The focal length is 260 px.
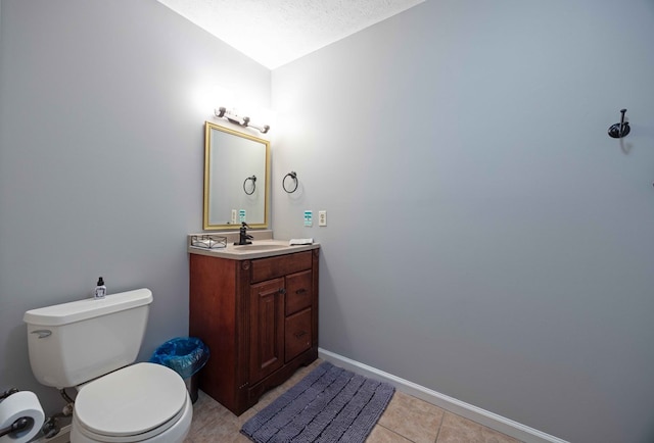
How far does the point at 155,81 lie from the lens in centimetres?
160

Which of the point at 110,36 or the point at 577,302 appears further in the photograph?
the point at 110,36

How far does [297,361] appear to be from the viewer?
184 centimetres

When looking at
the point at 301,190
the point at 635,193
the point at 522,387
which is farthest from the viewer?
the point at 301,190

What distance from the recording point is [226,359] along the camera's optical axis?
59.0 inches

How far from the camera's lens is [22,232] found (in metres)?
1.17

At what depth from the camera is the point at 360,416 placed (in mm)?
1438

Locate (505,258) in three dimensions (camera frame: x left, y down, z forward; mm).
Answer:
(-939, 196, 1361)

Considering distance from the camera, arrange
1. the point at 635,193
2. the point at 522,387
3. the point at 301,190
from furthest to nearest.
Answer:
the point at 301,190
the point at 522,387
the point at 635,193

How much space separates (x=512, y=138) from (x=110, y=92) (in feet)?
7.12

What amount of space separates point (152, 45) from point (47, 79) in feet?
1.97

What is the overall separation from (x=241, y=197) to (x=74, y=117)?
103cm

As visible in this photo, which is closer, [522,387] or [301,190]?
[522,387]

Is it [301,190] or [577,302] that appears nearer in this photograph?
[577,302]

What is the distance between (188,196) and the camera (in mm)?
1772

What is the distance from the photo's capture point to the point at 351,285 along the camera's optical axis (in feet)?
6.19

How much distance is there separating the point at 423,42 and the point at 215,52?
147 centimetres

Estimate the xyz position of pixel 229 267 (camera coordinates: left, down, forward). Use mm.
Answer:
(561, 267, 1487)

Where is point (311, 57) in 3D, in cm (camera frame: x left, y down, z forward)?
(13, -132, 209)

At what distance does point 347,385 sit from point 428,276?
0.90m

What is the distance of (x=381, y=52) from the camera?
5.73 ft

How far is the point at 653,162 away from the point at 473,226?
0.70 m

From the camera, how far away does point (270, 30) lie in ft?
6.07
